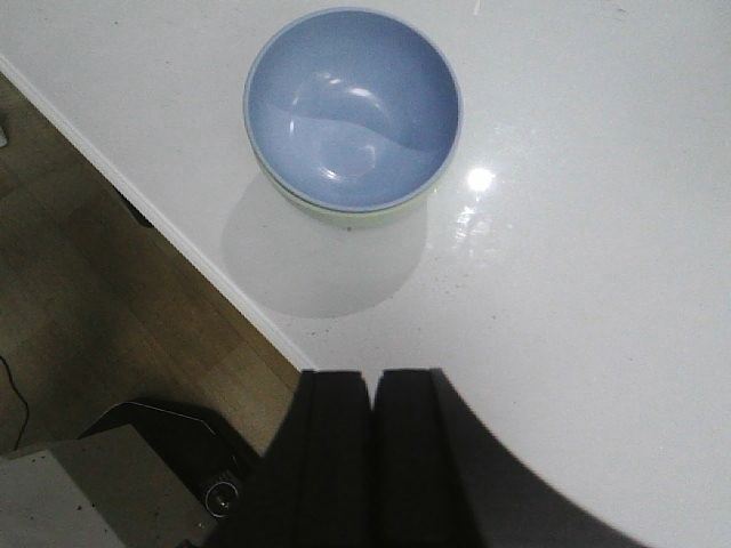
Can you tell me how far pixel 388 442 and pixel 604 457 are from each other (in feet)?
0.988

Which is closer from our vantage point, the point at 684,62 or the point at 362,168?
the point at 362,168

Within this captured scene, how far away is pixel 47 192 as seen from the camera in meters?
1.224

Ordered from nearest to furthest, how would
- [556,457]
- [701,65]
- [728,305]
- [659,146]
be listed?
[556,457] → [728,305] → [659,146] → [701,65]

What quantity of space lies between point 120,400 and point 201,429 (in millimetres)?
195

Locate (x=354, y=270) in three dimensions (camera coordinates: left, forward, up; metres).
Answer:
(0.005, 0.388, -0.006)

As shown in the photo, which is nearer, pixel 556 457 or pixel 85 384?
pixel 556 457

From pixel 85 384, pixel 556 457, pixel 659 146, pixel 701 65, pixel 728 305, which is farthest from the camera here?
pixel 85 384

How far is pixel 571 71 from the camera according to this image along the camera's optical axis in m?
0.454

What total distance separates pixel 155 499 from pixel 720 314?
706mm

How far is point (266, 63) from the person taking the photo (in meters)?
0.357

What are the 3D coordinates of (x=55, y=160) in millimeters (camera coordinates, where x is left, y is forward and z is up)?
(678, 1255, 222)

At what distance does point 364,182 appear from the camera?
39.9 centimetres

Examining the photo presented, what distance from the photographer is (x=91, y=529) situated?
0.628 metres

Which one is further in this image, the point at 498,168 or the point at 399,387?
the point at 498,168

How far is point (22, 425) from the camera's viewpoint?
3.413ft

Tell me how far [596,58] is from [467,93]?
11.1 cm

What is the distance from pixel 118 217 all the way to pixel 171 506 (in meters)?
0.652

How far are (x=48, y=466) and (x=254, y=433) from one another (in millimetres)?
420

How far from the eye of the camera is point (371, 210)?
33.8 centimetres

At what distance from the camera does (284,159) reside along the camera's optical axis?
0.388 m

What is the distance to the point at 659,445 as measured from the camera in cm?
34.6

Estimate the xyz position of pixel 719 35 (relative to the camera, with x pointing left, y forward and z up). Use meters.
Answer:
(-0.296, 0.469, 0.186)
